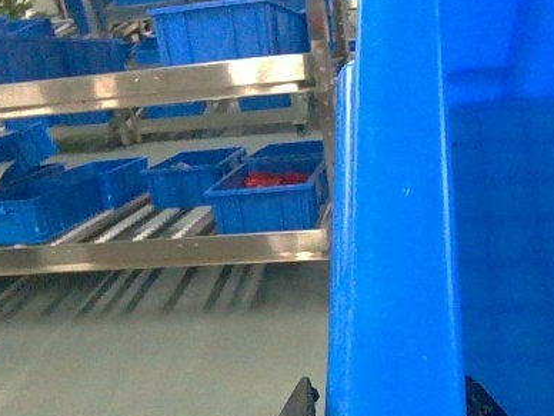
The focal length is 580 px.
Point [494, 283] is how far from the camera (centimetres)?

Estimated at 23.9 centimetres.

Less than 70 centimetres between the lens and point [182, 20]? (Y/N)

N

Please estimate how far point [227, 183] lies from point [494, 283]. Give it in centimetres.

It comes to 177.8 centimetres.

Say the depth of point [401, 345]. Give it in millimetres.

Roughly 74 millimetres from the viewpoint.

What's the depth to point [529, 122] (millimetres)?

Looks like 269 millimetres.

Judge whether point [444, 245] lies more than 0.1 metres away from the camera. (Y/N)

N

